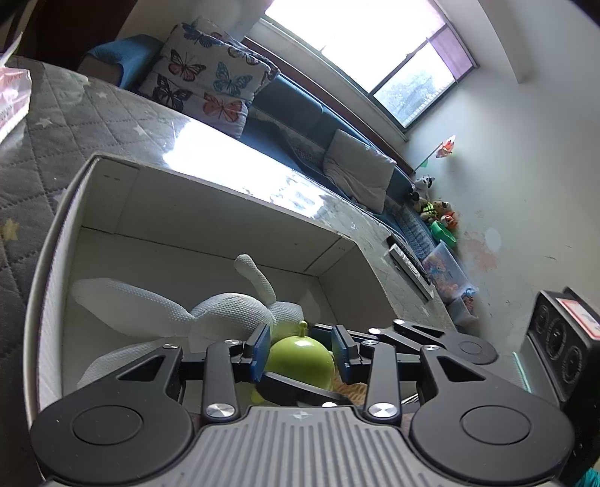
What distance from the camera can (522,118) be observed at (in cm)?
168.9

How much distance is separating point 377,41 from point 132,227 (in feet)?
9.422

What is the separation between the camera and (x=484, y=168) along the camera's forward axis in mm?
1982

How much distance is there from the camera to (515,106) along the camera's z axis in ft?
5.724

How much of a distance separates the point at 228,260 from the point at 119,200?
4.71 inches

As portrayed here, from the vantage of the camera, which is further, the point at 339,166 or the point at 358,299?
the point at 339,166

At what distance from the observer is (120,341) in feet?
0.468

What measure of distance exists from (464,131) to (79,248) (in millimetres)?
2976

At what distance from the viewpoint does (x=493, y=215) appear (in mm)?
1867

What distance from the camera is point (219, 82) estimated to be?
3.788ft

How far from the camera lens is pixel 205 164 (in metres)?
0.343

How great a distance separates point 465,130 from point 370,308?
278.0 centimetres

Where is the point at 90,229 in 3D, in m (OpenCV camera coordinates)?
(-0.165, -0.027, 0.170)

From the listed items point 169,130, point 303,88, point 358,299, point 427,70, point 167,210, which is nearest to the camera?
point 167,210

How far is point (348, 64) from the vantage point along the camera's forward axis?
213.6 centimetres

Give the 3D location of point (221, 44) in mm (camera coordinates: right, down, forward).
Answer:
(-416, -1122, 1058)

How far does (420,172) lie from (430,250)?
3.147ft

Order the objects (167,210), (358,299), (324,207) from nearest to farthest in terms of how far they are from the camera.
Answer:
(167,210)
(358,299)
(324,207)

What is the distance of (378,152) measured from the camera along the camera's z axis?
6.362 ft

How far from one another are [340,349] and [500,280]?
2.180 m

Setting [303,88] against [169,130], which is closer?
[169,130]

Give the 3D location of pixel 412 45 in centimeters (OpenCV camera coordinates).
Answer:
(110.3, -219.3, 200.0)

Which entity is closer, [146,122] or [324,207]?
[146,122]
